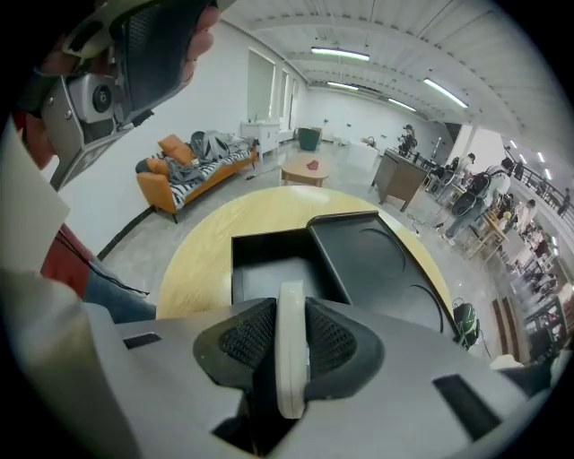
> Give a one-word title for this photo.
Workspace
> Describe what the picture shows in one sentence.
A gripper holds a white object above an open black box on a round wooden table, in a large white room with an orange sofa and people working in the background.
> What depth would a depth sensor at the camera report for the point at (178, 158)?
Approximately 4.1ft.
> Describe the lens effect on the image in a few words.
Strong fisheye distortion, dark corners
